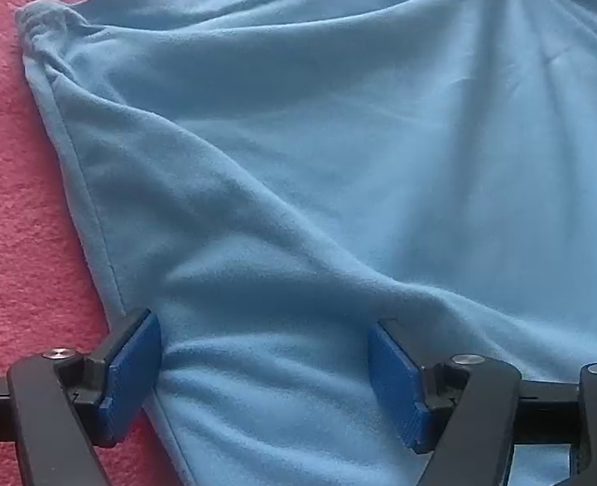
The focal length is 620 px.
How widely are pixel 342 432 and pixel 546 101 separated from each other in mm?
186

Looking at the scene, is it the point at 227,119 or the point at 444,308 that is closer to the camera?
the point at 444,308

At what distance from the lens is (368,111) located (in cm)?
22.5

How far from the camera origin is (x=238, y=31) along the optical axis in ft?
0.744

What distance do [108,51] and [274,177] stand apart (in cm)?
7.9

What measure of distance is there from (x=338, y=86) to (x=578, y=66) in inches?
5.80

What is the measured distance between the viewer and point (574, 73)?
0.285m

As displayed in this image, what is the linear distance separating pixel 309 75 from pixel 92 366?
154mm

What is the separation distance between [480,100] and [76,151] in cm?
15.9

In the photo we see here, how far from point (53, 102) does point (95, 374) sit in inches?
4.69

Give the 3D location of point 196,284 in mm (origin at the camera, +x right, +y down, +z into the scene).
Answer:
(-27, 11, 165)

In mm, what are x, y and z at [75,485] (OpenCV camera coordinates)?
(-27, 31, 70)

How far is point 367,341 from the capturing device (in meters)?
0.165

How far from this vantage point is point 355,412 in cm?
15.3

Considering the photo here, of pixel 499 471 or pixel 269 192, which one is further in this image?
pixel 269 192

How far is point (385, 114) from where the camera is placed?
0.741 ft

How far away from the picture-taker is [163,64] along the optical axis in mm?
212

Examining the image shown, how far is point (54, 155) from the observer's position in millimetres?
196

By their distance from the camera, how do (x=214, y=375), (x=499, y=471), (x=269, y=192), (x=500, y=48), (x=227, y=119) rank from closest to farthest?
(x=499, y=471), (x=214, y=375), (x=269, y=192), (x=227, y=119), (x=500, y=48)

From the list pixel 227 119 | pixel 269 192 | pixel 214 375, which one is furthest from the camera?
pixel 227 119

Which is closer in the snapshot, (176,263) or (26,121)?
(176,263)

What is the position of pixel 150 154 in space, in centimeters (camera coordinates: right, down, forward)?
(-4.4, -2.6, 18.1)

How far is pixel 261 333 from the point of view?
0.163 metres
